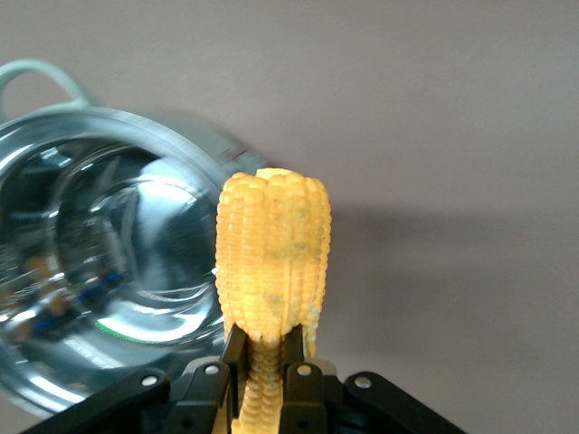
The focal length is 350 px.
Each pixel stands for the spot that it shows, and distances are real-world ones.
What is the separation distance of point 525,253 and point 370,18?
0.280 m

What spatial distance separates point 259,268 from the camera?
0.143 meters

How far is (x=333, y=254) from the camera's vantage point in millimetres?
368

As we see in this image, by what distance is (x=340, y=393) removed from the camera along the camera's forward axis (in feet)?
0.366

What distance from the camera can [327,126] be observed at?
0.342m

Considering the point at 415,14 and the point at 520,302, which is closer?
the point at 415,14

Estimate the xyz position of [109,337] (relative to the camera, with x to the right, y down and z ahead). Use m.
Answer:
(-0.168, 0.110, 0.319)

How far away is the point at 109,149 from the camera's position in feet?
0.936

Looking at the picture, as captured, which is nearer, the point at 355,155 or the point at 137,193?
the point at 137,193

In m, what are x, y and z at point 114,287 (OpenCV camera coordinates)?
(-0.171, 0.066, 0.336)

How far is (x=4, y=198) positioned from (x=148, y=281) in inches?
5.32

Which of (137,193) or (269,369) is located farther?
(137,193)

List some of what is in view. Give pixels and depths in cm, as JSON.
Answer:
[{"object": "corn", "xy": [271, 244], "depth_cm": 14.2}, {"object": "pot", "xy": [90, 253], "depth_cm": 32.6}]

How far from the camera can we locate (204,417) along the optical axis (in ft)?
0.292

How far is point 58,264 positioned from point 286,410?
0.302 m

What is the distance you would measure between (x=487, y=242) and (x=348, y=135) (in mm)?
181

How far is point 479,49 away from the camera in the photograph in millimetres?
321

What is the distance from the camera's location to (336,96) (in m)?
0.335
